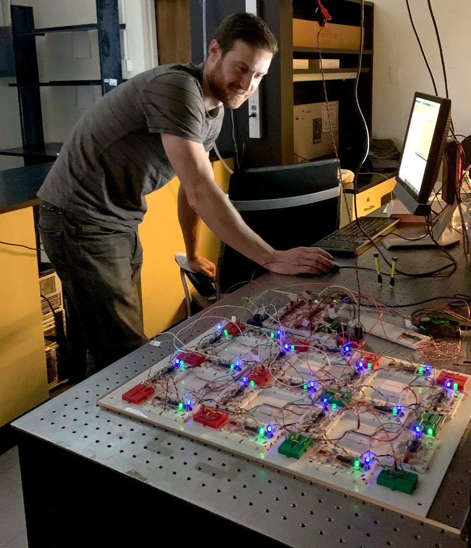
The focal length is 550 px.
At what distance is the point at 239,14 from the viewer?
5.24 ft

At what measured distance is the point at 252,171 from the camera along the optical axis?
2.08m

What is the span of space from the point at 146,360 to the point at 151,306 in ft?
5.86

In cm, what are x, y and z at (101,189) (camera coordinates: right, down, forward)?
(-41, -26, 172)

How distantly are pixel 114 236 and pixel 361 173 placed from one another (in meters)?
2.08

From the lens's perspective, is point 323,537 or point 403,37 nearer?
point 323,537

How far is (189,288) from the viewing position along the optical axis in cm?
309

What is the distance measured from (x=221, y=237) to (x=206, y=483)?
0.90 m

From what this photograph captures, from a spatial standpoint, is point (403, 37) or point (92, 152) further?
point (403, 37)

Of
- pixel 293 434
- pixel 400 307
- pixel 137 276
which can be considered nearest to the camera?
pixel 293 434

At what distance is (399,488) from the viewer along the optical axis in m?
0.72

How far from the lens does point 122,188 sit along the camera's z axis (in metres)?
1.75

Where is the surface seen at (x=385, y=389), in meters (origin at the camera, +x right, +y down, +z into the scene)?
(0.26, 0.20, 0.95)

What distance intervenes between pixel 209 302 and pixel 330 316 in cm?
114

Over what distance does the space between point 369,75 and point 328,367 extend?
345 centimetres

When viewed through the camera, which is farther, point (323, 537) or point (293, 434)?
point (293, 434)

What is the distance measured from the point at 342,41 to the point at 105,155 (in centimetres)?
251

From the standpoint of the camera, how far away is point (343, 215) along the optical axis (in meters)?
3.18

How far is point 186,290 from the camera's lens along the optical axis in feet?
6.91

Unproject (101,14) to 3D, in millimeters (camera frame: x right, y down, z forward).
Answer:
(-932, -1808, 3861)

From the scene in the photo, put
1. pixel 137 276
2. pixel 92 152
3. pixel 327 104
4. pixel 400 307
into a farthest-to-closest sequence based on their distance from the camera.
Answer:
1. pixel 327 104
2. pixel 137 276
3. pixel 92 152
4. pixel 400 307

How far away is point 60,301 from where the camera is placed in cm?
240

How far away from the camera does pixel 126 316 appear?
6.06ft
